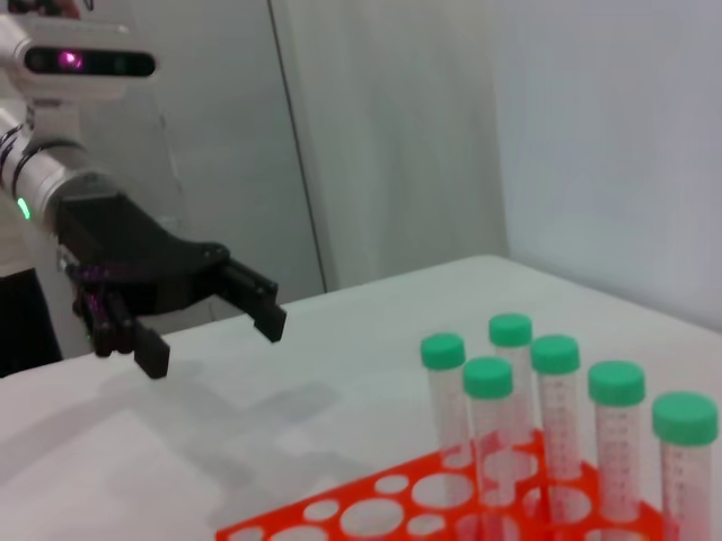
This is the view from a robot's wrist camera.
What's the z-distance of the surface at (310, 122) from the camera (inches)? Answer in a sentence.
The surface at (310, 122) lies at roughly 60.5 in from the camera.
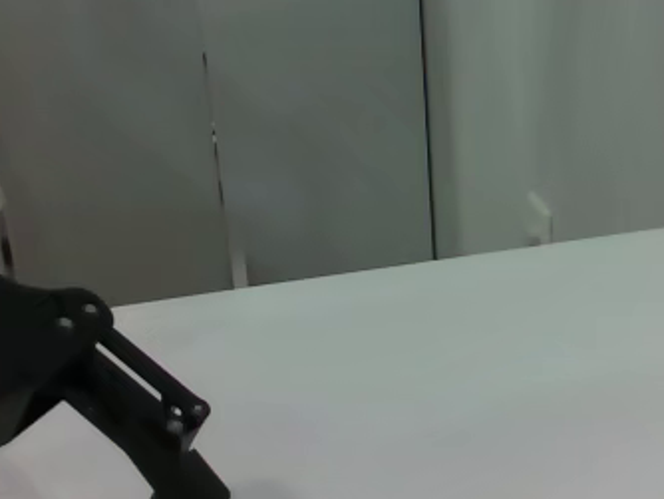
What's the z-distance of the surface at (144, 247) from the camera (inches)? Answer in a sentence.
The surface at (144, 247) lies at roughly 68.7 in from the camera.
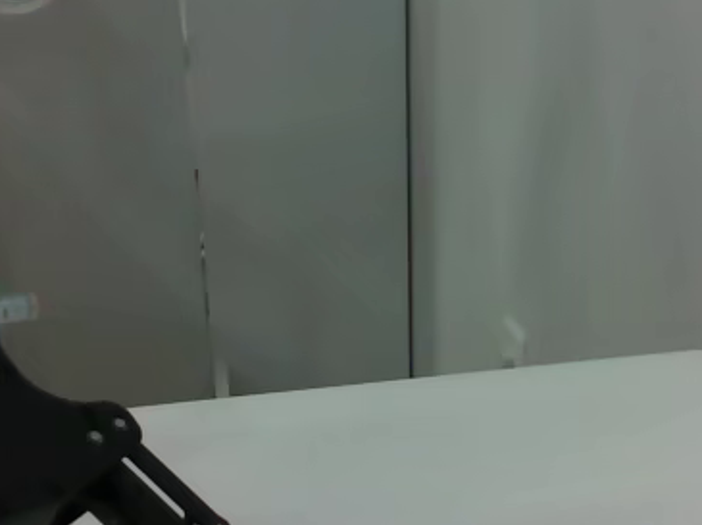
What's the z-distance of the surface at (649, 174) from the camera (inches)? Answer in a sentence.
The surface at (649, 174) lies at roughly 37.5 in from the camera.
